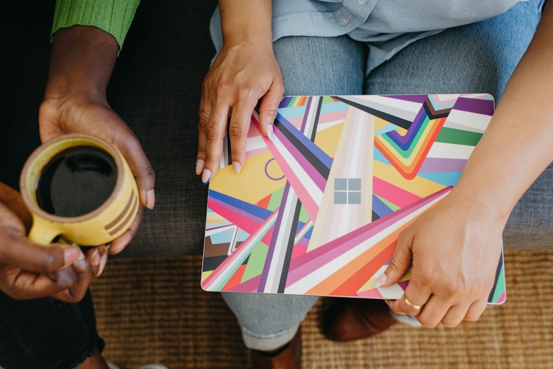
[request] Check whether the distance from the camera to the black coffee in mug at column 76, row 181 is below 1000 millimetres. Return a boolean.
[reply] true
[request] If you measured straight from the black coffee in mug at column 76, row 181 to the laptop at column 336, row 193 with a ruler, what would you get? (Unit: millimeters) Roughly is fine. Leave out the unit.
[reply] 284
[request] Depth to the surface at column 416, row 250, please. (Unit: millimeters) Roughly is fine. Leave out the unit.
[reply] 542
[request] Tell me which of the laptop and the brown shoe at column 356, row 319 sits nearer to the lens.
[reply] laptop
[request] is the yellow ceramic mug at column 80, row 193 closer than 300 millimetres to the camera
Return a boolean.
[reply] false
